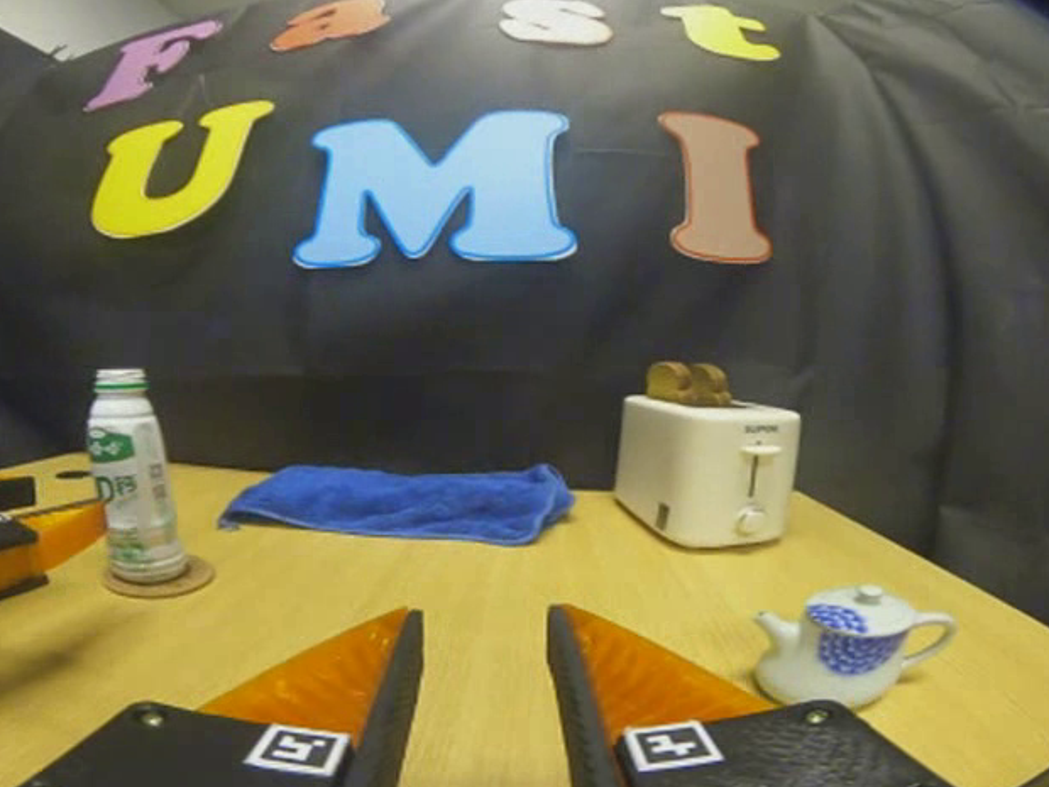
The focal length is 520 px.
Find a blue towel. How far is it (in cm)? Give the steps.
Position in the image: (496, 510)
Edge pixels: (230, 505), (571, 505)
Apparent size = 571 - 230 = 341 px
True size ≈ 33.0 cm
Distance from the camera = focal length × true size / apparent size = 520 × 33.0 / 341 = 50.3 cm
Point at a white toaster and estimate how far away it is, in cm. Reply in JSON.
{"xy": [708, 454], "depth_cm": 38.7}
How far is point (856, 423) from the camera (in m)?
0.565
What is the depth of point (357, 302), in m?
0.634
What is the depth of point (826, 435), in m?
0.585
